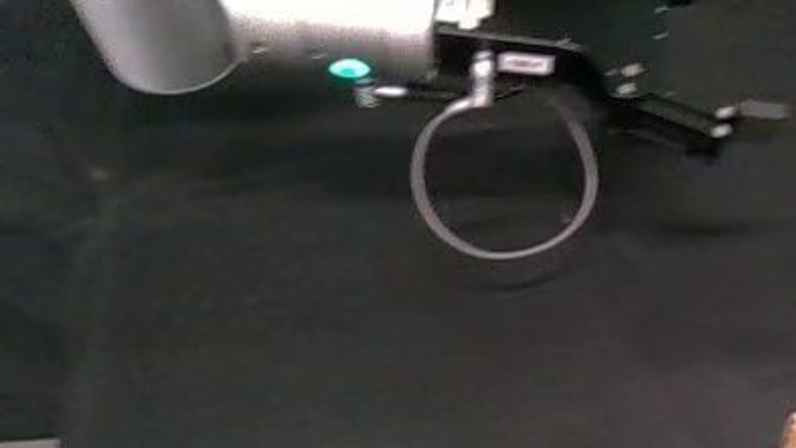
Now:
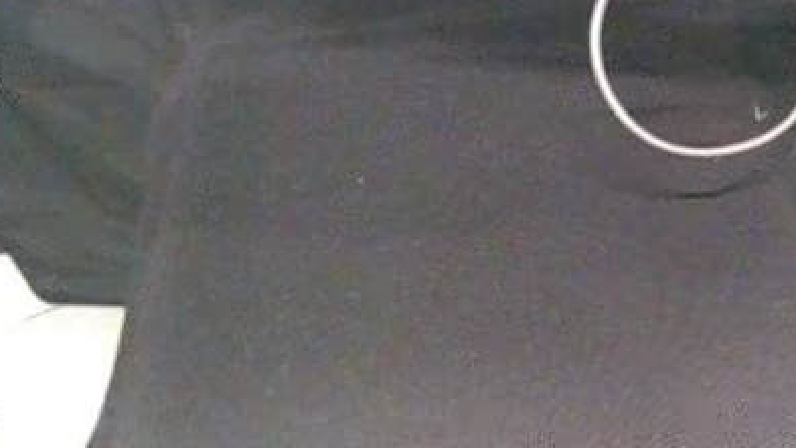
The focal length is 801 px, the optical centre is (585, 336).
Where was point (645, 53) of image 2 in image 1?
[479, 178]
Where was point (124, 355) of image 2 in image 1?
out of view
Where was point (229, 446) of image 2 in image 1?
out of view
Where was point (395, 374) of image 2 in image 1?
[283, 444]
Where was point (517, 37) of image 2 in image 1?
[376, 174]
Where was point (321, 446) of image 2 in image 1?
out of view
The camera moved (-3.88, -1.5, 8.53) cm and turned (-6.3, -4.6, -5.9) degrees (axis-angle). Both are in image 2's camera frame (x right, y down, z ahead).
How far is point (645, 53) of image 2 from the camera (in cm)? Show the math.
Match in image 1: (479, 178)
Lens distortion: small
Corrected for the turn = (479, 178) rotated by (6.3, 4.6, 5.9) degrees = (563, 78)
Shift in x = 563 − 645 = -82 px
Pixels from centre = 563 − 585 = -22 px
Depth = (focal length × move right − pixels from centre × move ahead) / shift = (801 × (-3.88) − (-22) × 8.53) / (-82) = (-3107.88 − (-187.66)) / (-82) = -2920.22 / (-82) = 35.6 cm
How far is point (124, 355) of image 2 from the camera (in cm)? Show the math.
Match in image 1: out of view, so can't triangulate
Estimated depth ≈ 24.7 cm
